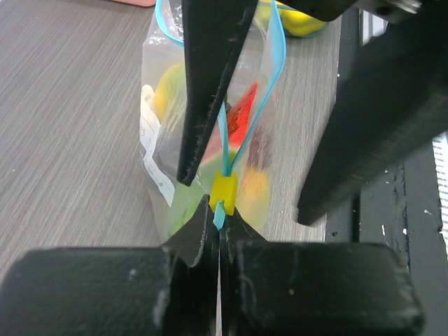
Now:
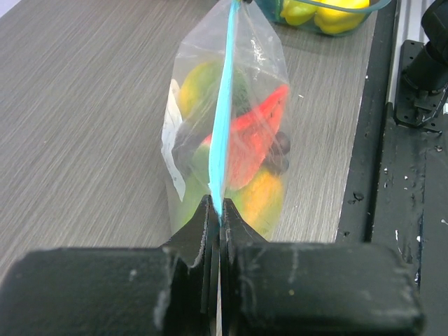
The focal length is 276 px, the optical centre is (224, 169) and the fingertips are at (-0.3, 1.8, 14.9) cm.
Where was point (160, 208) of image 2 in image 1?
[143, 228]
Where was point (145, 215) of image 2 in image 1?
[127, 237]
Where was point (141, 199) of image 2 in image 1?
[122, 221]
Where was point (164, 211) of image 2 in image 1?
[147, 229]
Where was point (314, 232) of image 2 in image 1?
[302, 236]
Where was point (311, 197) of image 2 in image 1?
[295, 201]
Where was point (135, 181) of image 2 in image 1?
[114, 203]
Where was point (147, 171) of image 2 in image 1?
[125, 191]
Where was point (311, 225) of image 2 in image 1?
[299, 230]
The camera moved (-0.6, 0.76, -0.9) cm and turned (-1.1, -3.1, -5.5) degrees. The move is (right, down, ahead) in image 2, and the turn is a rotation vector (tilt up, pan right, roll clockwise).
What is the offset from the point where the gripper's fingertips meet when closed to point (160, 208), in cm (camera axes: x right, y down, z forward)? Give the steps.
Same point in image 1: (143, 228)
Lens distortion: small
Corrected for the turn = (143, 228) rotated by (1.1, 3.1, 5.5) degrees = (154, 214)
Disparity in x = 154 − 160 = -6 px, too small to triangulate
Depth ≈ 36.5 cm
Right of the camera = (x − centre x) × depth / focal length = (160 − 224) × 36.5 / 276 = -8.5 cm
Down from the camera = (y − centre y) × depth / focal length = (208 − 169) × 36.5 / 276 = 5.2 cm
From the fingertips = (right, down, depth) − fingertips = (-8.5, 5.2, 36.5) − (-0.3, 1.8, 14.9) = (-8.2, 3.4, 21.6) cm
Between the fingers? no
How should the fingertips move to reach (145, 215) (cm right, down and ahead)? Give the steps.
Same point in image 1: (127, 237)
Lens distortion: small
Corrected for the turn = (127, 237) rotated by (1.1, 3.1, 5.5) degrees = (138, 222)
Disparity in x = 138 − 145 = -7 px, too small to triangulate
Depth ≈ 36.0 cm
Right of the camera = (x − centre x) × depth / focal length = (145 − 224) × 36.0 / 276 = -10.3 cm
Down from the camera = (y − centre y) × depth / focal length = (215 − 169) × 36.0 / 276 = 6.0 cm
From the fingertips = (right, down, depth) − fingertips = (-10.3, 6.0, 36.0) − (-0.3, 1.8, 14.9) = (-10.0, 4.2, 21.1) cm
Between the fingers? no
